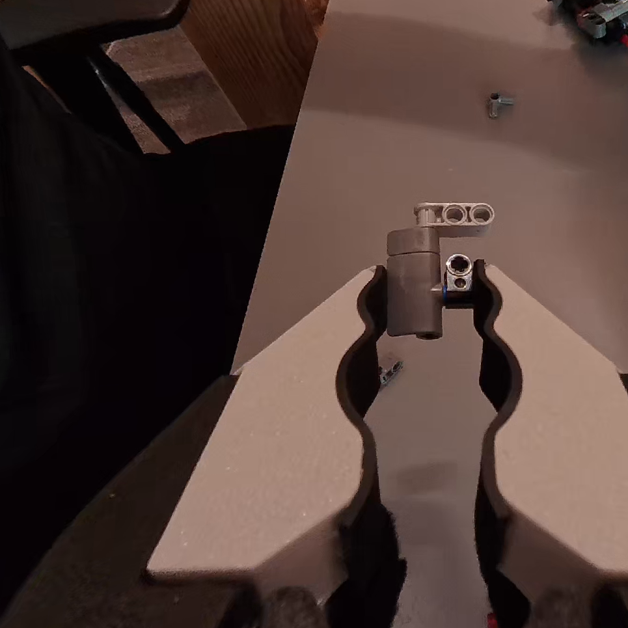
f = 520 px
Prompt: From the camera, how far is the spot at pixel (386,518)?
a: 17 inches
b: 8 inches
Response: b: 8 inches

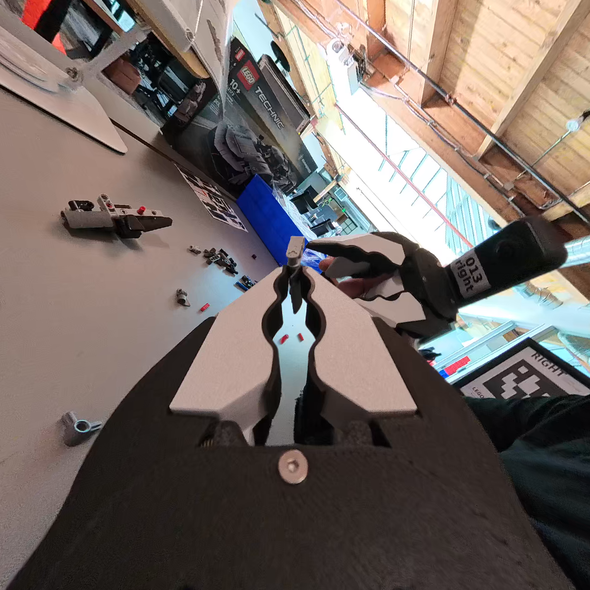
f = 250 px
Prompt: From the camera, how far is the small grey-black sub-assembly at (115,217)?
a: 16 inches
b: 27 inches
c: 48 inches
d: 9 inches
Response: d: 9 inches

